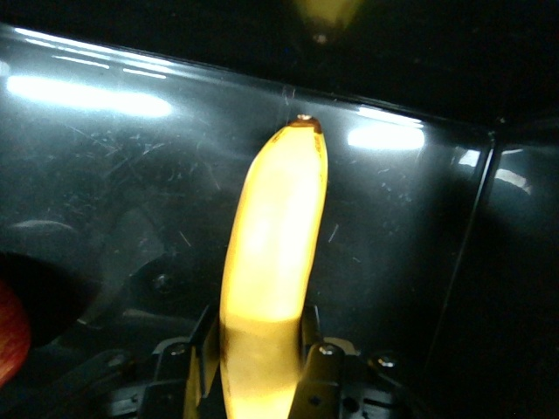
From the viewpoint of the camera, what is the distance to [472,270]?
16.7 cm

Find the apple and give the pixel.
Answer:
(8, 337)

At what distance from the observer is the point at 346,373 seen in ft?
0.372

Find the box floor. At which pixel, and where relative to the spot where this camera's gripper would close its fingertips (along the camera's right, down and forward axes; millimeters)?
(106,201), offset (-76, -68, 2)

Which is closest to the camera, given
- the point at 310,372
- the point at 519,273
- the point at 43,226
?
the point at 310,372

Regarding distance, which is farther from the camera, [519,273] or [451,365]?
[451,365]

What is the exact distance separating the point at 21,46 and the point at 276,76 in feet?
0.383

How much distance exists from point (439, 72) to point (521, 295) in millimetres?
95

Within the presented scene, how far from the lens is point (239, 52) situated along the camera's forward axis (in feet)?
0.436

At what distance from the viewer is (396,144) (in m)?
0.165

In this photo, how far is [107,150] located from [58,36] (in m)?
0.053

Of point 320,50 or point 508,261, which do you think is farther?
point 508,261

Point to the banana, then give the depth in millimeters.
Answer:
(274,236), 120 millimeters

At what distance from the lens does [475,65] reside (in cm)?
10.4

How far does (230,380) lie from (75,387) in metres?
0.055

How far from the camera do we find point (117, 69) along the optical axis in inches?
6.12

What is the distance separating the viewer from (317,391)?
9.1cm

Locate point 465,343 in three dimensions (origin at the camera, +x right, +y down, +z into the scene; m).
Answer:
(0.089, 0.063, 0.163)

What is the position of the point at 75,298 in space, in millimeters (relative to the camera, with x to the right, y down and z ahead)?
(-107, 44, 173)

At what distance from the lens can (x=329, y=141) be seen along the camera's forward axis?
0.164m
